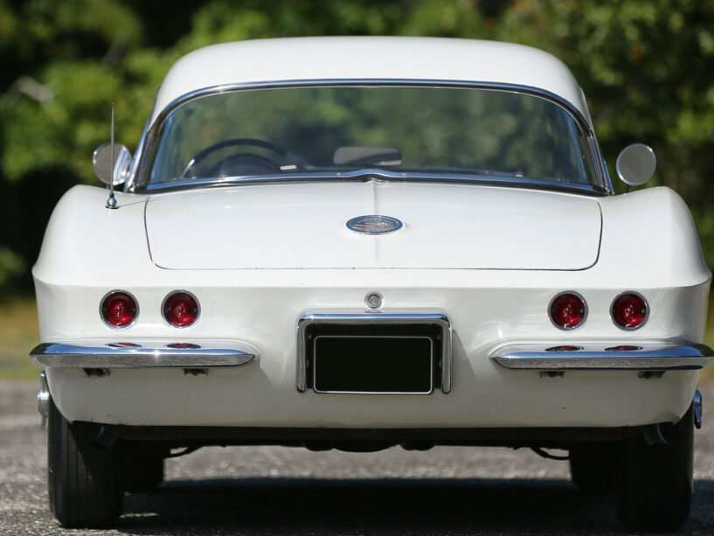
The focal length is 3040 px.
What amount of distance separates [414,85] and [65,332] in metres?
2.50

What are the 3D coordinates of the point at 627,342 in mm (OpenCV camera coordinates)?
(819, 225, 9176)

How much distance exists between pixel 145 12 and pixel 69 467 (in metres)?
45.9

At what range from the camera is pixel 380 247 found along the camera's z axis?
9273 mm

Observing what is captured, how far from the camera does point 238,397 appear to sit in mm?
9166

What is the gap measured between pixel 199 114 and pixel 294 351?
2.51m

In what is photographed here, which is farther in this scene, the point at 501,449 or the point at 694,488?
the point at 501,449

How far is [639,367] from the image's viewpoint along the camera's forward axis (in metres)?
9.04

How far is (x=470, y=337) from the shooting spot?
358 inches

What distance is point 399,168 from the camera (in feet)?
36.1

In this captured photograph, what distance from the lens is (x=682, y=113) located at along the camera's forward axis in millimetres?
31517

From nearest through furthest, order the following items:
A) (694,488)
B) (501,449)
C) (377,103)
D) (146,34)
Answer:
1. (694,488)
2. (501,449)
3. (377,103)
4. (146,34)

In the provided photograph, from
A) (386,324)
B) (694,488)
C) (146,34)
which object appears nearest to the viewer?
(386,324)

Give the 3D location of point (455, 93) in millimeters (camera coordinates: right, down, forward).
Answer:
(402, -707, 12350)

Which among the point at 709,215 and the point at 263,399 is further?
the point at 709,215

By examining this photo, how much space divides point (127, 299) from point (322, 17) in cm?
3948

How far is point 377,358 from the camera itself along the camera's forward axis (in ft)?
29.8

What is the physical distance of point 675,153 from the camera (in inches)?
1745

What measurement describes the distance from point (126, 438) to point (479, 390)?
1.26 m

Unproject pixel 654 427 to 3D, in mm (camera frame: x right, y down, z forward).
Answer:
(952, 510, 9730)

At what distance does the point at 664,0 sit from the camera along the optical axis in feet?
97.2

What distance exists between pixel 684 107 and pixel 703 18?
1.32m

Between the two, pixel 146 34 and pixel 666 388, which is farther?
pixel 146 34
